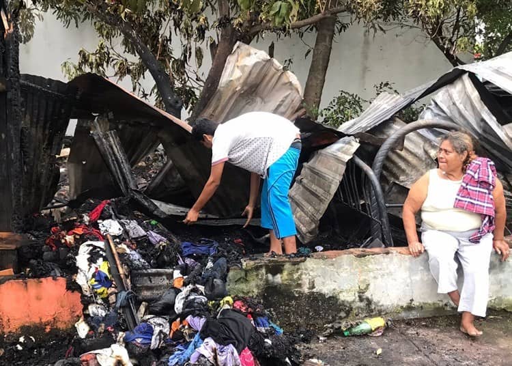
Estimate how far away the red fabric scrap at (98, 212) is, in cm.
382.0
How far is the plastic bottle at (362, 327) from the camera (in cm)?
341.6
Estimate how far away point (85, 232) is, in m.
3.572
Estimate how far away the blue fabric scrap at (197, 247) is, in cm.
391.0
